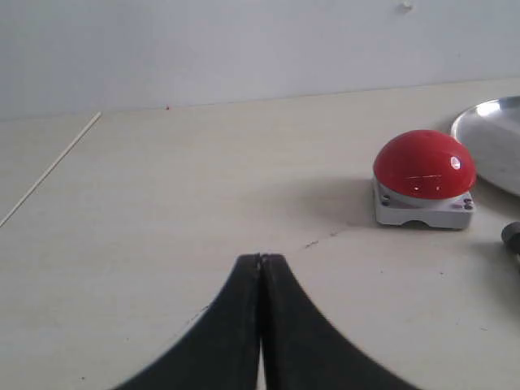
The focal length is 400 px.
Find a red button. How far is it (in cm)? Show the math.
Location: (424, 164)
Opposite edges: (422, 223), (426, 130)
Span in pixels = √((426 - 422)² + (223 - 130)²) = 93 px
Physical span ≈ 8.7 cm
Depth = focal length × physical span / span in pixels = 400 × 8.7 / 93 = 37.4 cm
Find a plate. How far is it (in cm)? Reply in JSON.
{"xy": [491, 134], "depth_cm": 49.6}
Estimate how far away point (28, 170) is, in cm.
56.6
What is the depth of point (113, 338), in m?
0.318
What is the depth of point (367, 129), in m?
0.554
